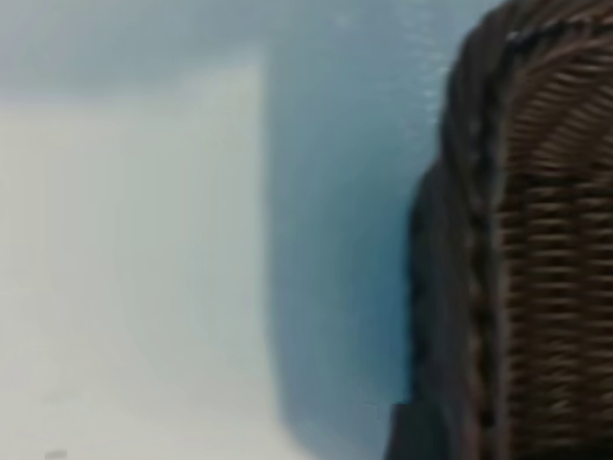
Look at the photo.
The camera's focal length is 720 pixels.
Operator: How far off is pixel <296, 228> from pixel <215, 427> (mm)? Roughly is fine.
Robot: about 71 millimeters
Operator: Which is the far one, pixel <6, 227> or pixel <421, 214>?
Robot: pixel <421, 214>
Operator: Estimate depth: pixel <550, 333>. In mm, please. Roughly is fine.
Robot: about 268 millimeters
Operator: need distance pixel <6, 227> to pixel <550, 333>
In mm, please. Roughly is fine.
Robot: about 191 millimeters
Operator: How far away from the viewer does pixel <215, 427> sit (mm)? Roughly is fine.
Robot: about 244 millimeters
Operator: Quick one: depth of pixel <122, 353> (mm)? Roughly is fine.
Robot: about 234 millimeters
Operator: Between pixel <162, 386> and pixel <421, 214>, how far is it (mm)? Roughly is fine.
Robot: about 106 millimeters
